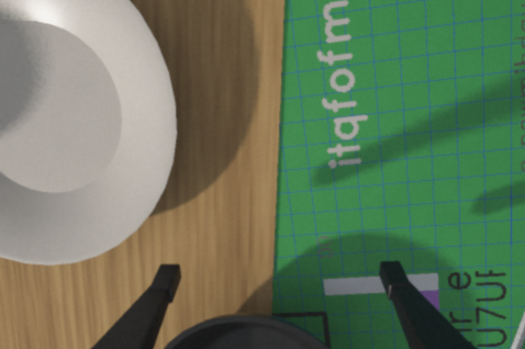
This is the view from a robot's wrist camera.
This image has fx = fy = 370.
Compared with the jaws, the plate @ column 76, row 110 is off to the left.
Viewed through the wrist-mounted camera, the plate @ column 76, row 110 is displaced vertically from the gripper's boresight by 2 inches up.
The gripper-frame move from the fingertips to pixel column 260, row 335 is 0 inches to the left, 2 inches down and 1 inch forward.
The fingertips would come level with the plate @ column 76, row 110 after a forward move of 2 inches.
